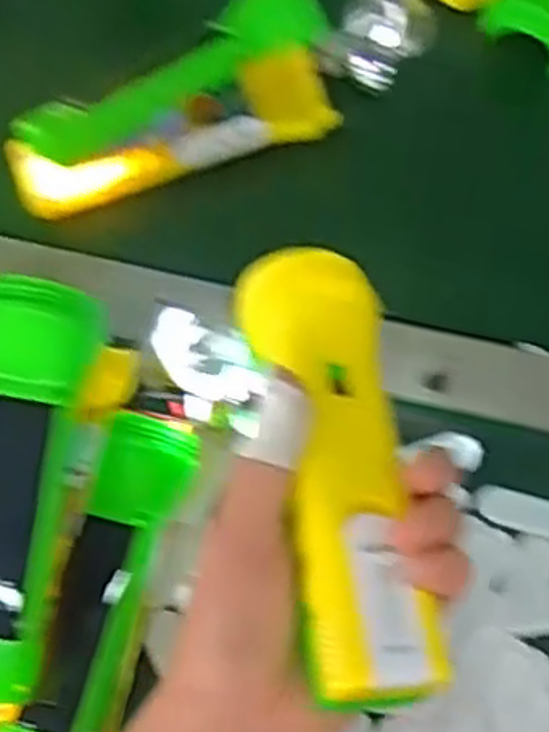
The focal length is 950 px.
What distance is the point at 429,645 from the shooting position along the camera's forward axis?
0.290 meters

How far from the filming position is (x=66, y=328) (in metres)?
0.405

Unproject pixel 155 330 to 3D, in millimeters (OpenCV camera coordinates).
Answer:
(-53, -13, 460)

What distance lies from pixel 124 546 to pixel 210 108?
23.5 cm

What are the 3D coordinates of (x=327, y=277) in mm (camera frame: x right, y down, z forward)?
(20, -30, 360)

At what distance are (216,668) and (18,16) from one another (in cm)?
46.4

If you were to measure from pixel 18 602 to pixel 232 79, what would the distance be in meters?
0.300

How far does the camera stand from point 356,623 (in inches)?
11.23

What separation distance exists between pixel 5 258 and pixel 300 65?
184 millimetres

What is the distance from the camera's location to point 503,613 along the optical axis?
0.413m

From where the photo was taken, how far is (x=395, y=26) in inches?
22.18

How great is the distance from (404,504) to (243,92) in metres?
0.287

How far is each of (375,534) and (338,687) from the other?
0.170 feet

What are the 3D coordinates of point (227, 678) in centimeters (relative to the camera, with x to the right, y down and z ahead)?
(-1.5, 10.0, 29.6)

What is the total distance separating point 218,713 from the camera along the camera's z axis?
0.974ft

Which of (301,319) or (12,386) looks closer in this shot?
(301,319)

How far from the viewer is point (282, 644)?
30.3 cm

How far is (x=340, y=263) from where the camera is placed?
14.32 inches

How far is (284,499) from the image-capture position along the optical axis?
1.030 ft
